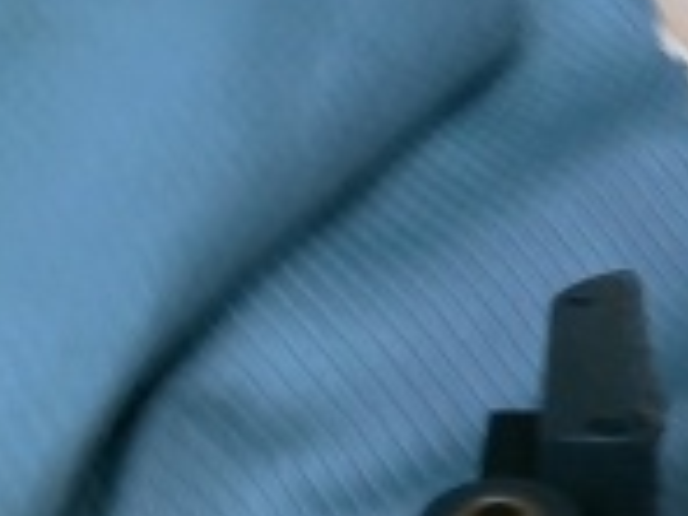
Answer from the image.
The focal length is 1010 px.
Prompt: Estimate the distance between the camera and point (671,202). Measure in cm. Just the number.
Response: 14.9

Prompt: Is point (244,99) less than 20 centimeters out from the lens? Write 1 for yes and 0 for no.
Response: 1

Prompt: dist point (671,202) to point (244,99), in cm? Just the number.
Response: 6.4

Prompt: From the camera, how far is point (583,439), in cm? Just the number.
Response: 7.2

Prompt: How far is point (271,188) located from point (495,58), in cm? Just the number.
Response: 5.0

